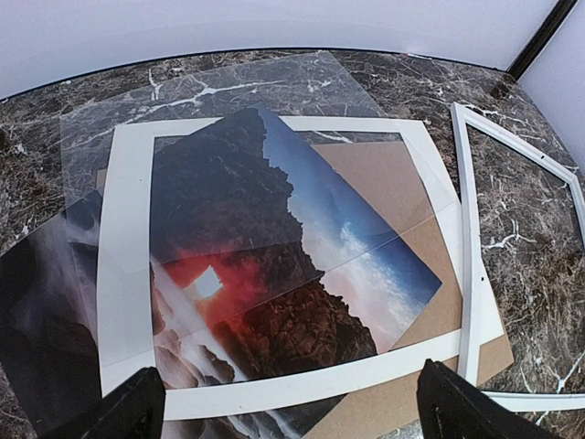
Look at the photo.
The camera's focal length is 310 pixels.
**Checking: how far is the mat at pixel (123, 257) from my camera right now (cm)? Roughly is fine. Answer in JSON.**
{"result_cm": 25}

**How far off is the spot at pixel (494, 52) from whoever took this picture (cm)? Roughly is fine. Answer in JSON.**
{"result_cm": 57}

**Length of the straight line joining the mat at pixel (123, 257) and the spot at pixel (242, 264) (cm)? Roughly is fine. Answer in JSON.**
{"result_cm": 11}

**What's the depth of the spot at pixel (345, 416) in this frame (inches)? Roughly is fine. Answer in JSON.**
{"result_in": 9}

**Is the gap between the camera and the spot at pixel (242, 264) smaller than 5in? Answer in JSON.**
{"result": false}

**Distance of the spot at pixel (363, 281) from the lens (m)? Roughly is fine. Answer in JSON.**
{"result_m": 0.28}

